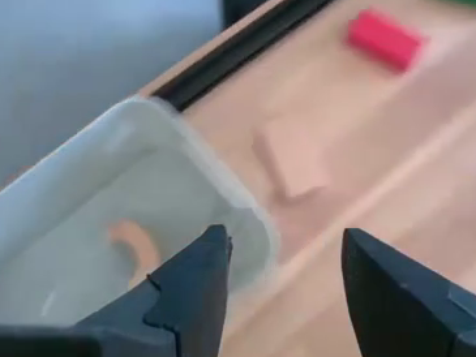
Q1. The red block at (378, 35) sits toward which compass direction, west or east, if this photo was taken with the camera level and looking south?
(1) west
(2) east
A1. 1

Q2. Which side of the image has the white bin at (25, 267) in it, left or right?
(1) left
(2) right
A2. 1

